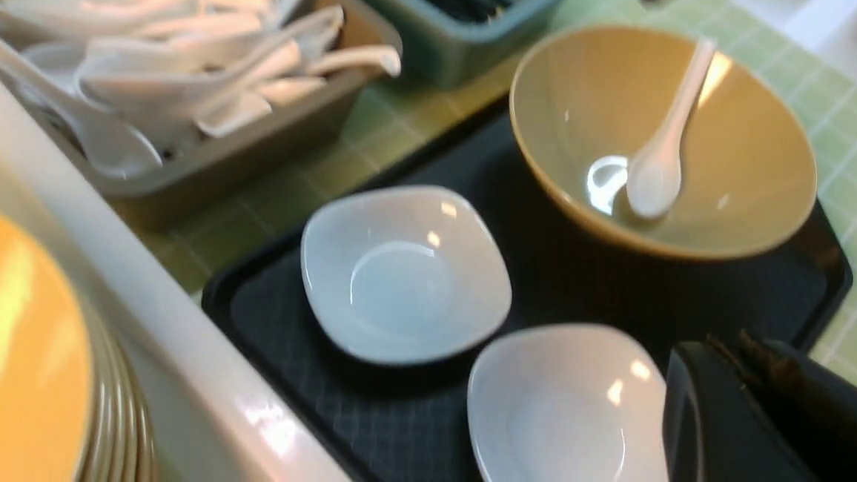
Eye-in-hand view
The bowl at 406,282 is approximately 12.5 centimeters in width.
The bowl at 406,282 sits 43.9 centimeters from the camera.
